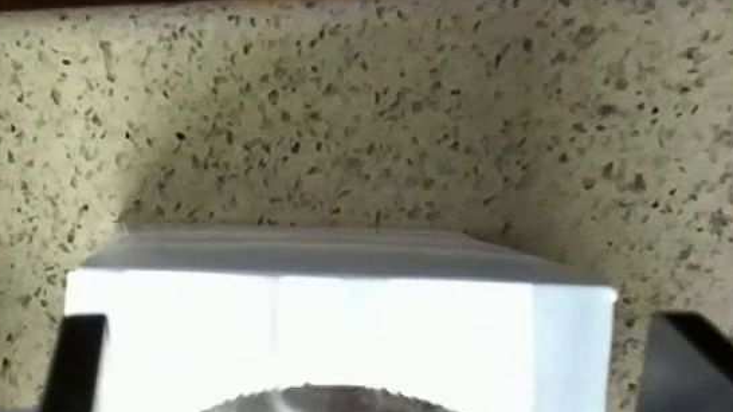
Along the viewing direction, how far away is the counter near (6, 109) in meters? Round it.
0.32 meters.
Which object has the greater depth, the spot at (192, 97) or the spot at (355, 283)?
The spot at (192, 97).
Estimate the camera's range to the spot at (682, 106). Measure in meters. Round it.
0.36 meters.
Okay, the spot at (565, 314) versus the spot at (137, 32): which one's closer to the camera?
The spot at (565, 314).
